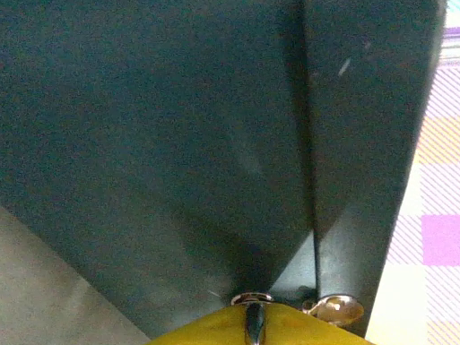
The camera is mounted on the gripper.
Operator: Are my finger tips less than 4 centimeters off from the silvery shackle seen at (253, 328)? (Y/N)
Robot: Y
